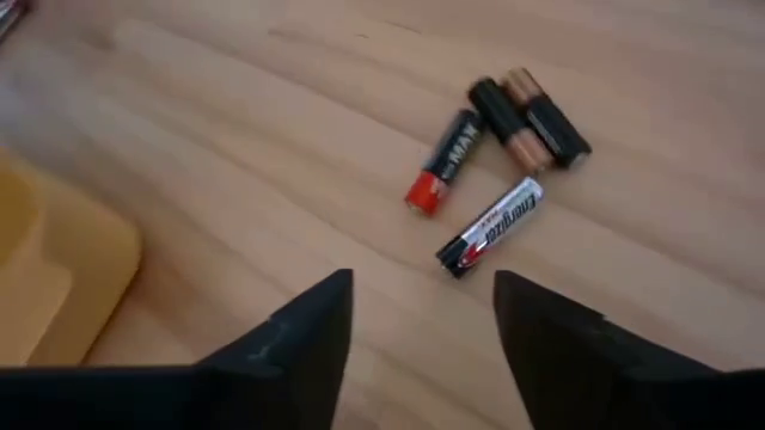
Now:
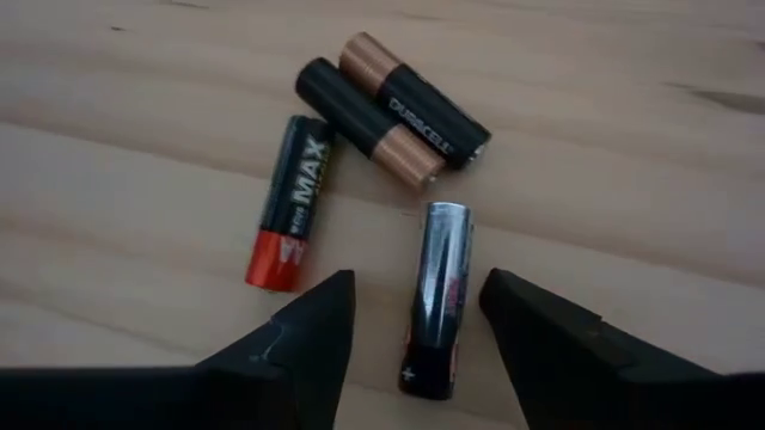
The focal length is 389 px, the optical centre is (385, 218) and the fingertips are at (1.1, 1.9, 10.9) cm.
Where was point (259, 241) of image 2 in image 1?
[420, 177]
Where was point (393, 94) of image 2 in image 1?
[531, 110]
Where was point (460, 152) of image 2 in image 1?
[565, 154]
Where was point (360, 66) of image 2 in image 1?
[515, 88]
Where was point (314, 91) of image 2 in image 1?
[479, 96]
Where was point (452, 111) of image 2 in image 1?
[568, 128]
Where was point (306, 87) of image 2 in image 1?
[475, 93]
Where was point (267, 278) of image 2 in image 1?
[419, 200]
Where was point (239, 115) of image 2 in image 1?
[424, 101]
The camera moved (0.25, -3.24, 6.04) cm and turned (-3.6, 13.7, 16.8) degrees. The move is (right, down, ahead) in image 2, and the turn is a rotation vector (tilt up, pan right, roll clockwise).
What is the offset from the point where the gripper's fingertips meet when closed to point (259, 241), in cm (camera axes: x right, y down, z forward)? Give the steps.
Same point in image 1: (420, 177)
Lens distortion: small
With the camera's turn undone = (420, 177) rotated by (3.6, -13.7, -16.8) degrees = (310, 157)
Parallax in y = 157 − 241 = -84 px
Pixels from centre = 157 − 218 = -61 px
Depth = (focal length × move down − pixels from centre × move ahead) ÷ parallax = (389 × (-3.24) − (-61) × 6.04) ÷ (-84) = (-1260.36 − (-368.44)) ÷ (-84) = -891.92 ÷ (-84) = 10.6 cm
Right of the camera = (x − centre x) × depth ÷ focal length = (259 − 385) × 10.6 ÷ 389 = -3.4 cm
Down from the camera = (y − centre y) × depth ÷ focal length = (241 − 218) × 10.6 ÷ 389 = 0.6 cm
Offset = (right, down, depth) − fingertips = (-3.4, 0.6, 10.6) − (1.1, 1.9, 10.9) = (-4.5, -1.3, -0.3) cm
If I closed now, would that point be between the fingertips? maybe
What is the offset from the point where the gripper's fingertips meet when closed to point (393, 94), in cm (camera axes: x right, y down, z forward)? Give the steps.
Same point in image 1: (531, 110)
Lens distortion: small, but the shift is too small to rely on once the turn is undone
Depth ≈ 10.7 cm
Right of the camera = (x − centre x) × depth ÷ focal length = (393 − 385) × 10.7 ÷ 389 = 0.2 cm
Down from the camera = (y − centre y) × depth ÷ focal length = (94 − 218) × 10.7 ÷ 389 = -3.4 cm
Offset = (right, down, depth) − fingertips = (0.2, -3.4, 10.7) − (1.1, 1.9, 10.9) = (-0.9, -5.3, -0.2) cm
If I closed now, would that point be between the fingertips? no
